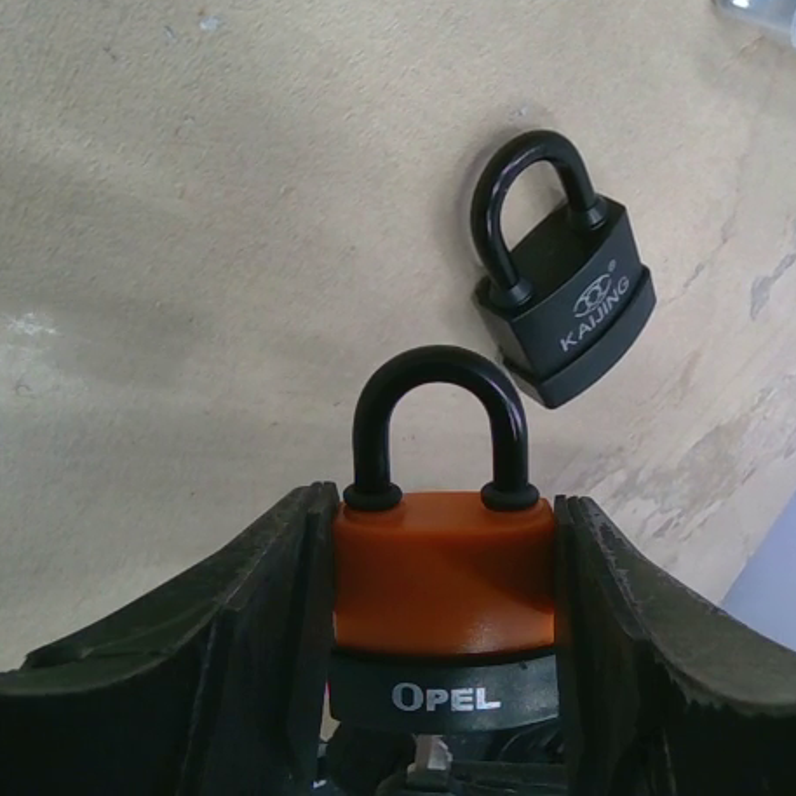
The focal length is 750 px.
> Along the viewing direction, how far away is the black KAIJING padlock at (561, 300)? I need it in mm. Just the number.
222
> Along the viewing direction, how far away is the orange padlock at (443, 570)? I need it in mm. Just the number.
127
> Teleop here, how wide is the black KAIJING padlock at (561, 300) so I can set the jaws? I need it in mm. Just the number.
52
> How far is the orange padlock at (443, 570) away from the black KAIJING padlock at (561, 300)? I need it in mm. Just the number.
114
